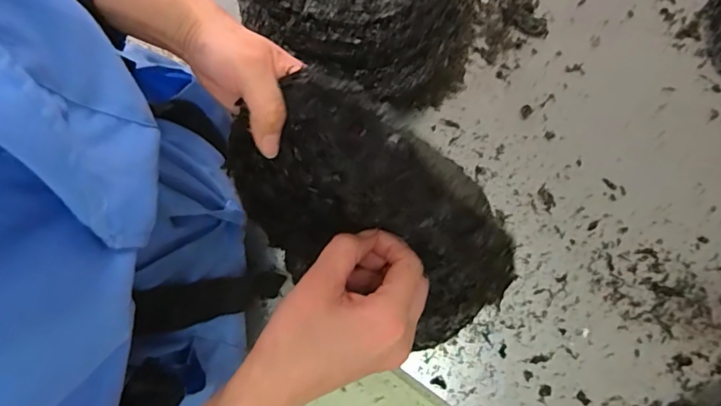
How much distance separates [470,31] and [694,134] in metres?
0.319

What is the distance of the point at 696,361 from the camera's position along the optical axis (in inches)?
23.11

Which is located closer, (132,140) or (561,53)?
(132,140)

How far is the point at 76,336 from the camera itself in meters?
0.211

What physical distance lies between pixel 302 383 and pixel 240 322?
223 millimetres

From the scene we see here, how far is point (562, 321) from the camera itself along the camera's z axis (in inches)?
23.49

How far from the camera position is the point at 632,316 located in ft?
1.961

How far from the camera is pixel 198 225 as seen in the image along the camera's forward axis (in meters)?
0.365

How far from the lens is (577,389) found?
1.915ft

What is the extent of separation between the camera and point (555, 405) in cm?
57.9

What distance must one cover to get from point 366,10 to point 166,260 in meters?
0.266

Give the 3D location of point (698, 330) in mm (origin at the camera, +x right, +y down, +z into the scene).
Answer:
(406, 153, 594)

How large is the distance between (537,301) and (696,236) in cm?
21.8

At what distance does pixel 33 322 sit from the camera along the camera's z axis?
0.646 ft

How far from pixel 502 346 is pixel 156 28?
496 mm

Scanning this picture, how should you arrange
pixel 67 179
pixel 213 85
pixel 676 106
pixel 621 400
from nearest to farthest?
1. pixel 67 179
2. pixel 213 85
3. pixel 621 400
4. pixel 676 106

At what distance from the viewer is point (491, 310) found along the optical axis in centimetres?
59.6

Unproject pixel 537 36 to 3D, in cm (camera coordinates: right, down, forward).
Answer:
(23.6, -22.2, 65.8)

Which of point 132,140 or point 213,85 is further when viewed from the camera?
point 213,85

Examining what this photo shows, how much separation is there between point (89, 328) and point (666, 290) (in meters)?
0.627

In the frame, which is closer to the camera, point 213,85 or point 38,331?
point 38,331

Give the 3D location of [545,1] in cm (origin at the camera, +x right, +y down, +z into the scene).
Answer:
(24.7, -26.9, 66.1)

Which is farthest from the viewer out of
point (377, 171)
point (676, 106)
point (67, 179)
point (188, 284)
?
point (676, 106)
